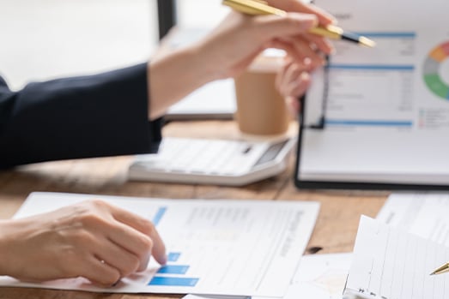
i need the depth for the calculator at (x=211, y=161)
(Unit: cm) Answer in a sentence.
In camera coordinates, the calculator at (x=211, y=161) has a depth of 119.5 centimetres.
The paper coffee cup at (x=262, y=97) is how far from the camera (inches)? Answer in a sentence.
The z-distance from the camera to the paper coffee cup at (x=262, y=97) is 49.3 inches.
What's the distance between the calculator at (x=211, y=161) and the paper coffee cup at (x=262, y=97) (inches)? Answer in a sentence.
Measured point to point, the calculator at (x=211, y=161) and the paper coffee cup at (x=262, y=97) are 4.2 inches apart.
